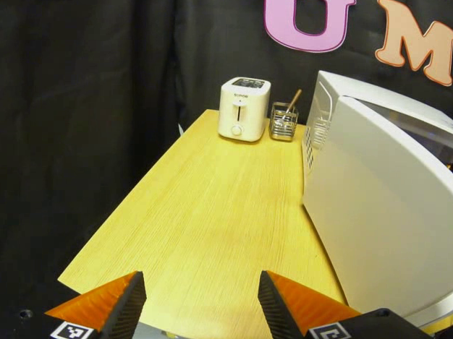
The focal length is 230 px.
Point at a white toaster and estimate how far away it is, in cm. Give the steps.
Pixel: (244, 108)
Edge pixels: (219, 106), (266, 111)
Apparent size = √((266 - 219)² + (111 - 106)²) = 47 px
True size ≈ 12.2 cm
Depth = focal length · true size / apparent size = 230 · 12.2 / 47 = 59.7 cm
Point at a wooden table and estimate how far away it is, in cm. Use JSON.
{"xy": [218, 216], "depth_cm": 39.1}
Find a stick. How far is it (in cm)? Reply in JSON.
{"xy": [295, 99], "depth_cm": 63.9}
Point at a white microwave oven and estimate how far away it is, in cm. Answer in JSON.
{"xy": [355, 100], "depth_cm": 25.9}
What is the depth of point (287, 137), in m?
0.635
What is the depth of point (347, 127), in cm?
26.2
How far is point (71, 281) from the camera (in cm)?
25.5
